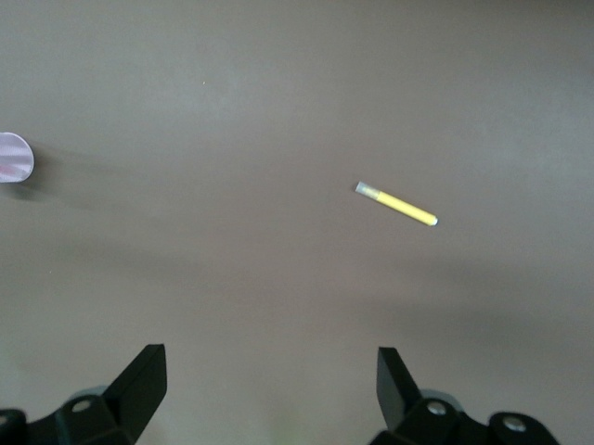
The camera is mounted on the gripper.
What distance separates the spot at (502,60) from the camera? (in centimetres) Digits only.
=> 50.2
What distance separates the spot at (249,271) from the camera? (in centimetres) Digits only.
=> 59.6
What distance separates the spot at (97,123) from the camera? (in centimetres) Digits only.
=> 57.6
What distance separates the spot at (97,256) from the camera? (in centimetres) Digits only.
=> 61.8
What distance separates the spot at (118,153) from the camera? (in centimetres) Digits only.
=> 58.1
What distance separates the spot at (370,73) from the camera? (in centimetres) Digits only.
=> 52.2
